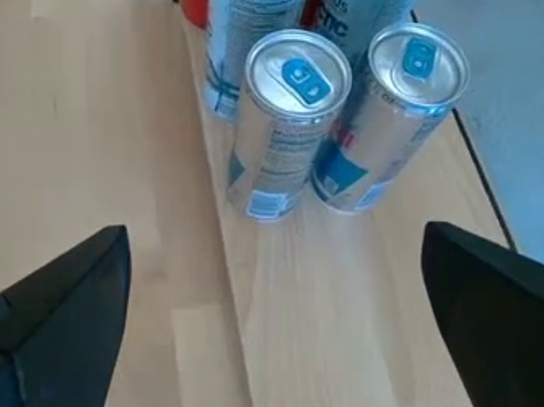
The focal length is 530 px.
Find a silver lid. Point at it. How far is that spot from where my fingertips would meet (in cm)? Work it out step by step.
Where the fingertips would meet: at (276, 257), depth ≈ 10.9 cm
Silver lid: at (297, 69), depth ≈ 25.6 cm
Ahead = object depth − fingertip depth = 25.6 − 10.9 = 14.7 cm
Right of the fingertips ≈ 2.5 cm
Down from the fingertips ≈ -6.6 cm
Distance = √(ahead² + right² + down²) = √(14.7² + 2.5² + (-6.6)²) = 16.3 cm
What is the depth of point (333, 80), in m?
0.256
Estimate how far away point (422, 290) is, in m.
0.350
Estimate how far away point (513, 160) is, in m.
1.373
